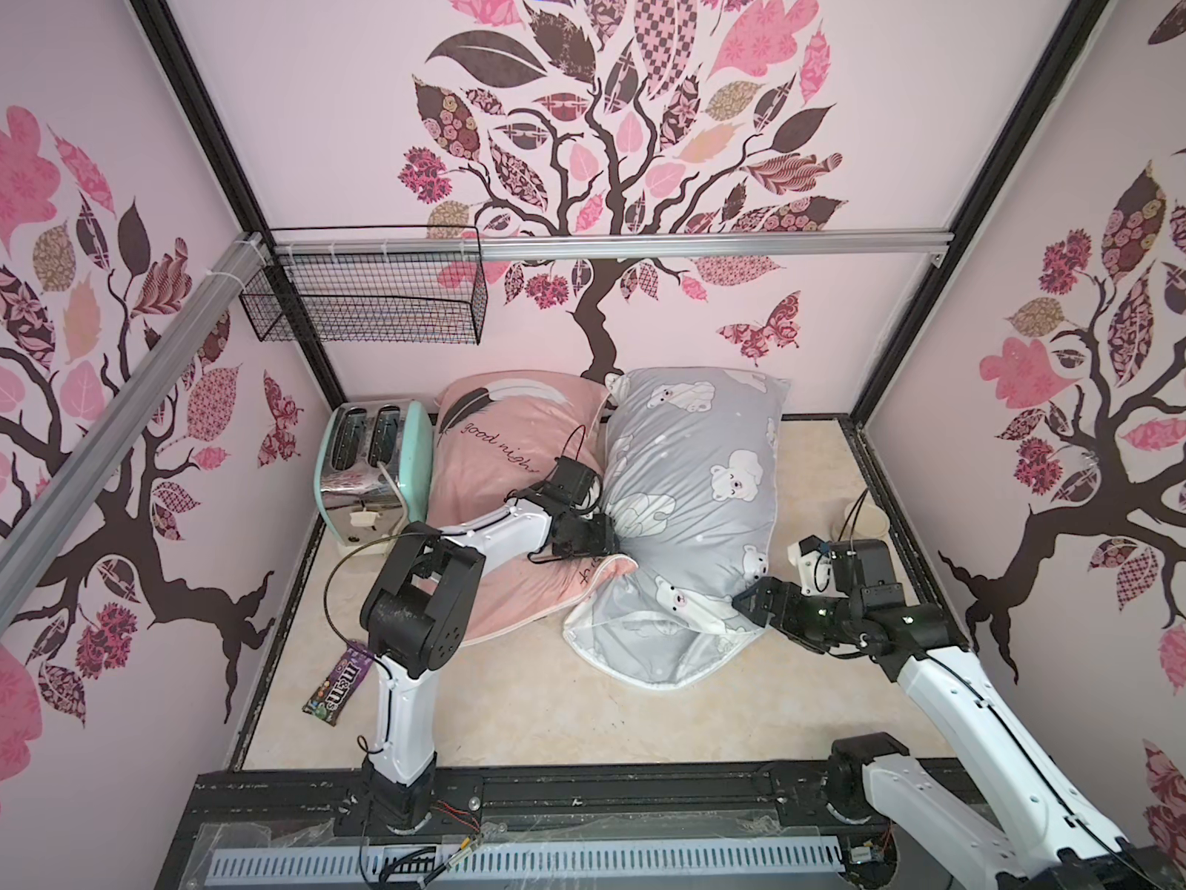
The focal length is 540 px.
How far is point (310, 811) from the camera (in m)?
0.76
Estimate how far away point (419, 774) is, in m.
0.65
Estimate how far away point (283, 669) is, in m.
0.88
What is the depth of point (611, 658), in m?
0.88
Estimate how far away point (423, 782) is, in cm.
66.0
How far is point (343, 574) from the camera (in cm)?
99.2
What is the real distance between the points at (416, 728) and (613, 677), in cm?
35.9
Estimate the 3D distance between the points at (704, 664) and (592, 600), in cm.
20.3
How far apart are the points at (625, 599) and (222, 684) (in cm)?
65.4
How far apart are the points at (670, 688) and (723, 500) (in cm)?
30.8
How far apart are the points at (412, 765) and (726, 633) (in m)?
0.47
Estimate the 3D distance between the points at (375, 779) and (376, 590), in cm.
26.9
